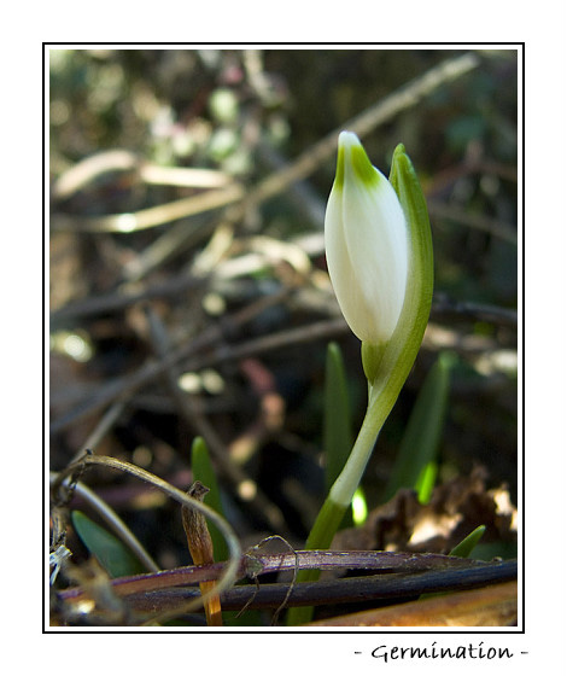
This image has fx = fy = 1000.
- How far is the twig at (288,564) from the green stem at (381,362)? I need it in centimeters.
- 2.1 centimeters
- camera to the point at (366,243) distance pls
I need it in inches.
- 3.6 inches
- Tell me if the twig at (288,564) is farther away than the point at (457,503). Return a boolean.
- false
